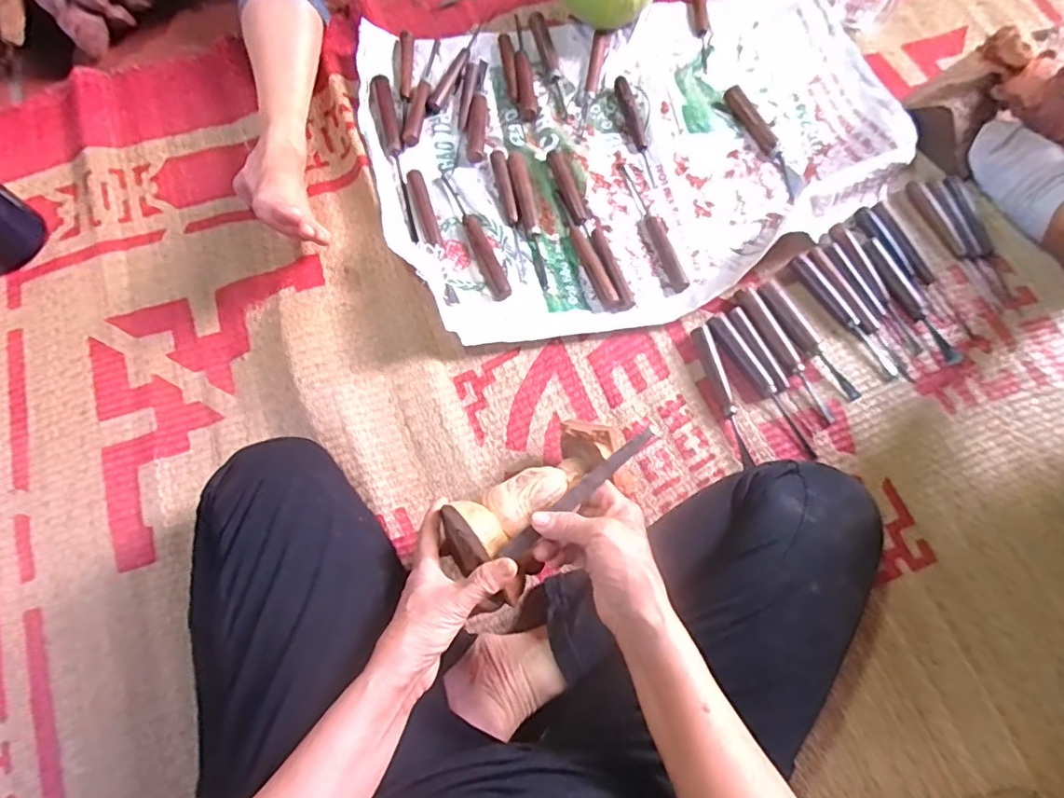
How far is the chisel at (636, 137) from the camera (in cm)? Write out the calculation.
Edges: (618, 76), (656, 187)
Real size across the view ≈ 15.4 cm
Apparent size = sqrt((656 - 618)^2 + (187 - 76)^2) = 117 px
Focal length ≈ 580 px
Distance from the camera = focal length * real size / apparent size = 580 * 15.4 / 117 = 76.3 cm
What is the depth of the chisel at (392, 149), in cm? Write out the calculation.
Edges: (375, 75), (417, 242)
Real size across the view ≈ 22.1 cm
Apparent size = sqrt((417 - 375)^2 + (242 - 75)^2) = 172 px
Distance from the camera = focal length * real size / apparent size = 580 * 22.1 / 172 = 74.5 cm
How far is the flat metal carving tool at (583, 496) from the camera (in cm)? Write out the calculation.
Edges: (506, 557), (650, 427)
Real size across the view ≈ 15.8 cm
Apparent size = sqrt((650 - 506)^2 + (557 - 427)^2) = 194 px
Distance from the camera = focal length * real size / apparent size = 580 * 15.8 / 194 = 47.2 cm
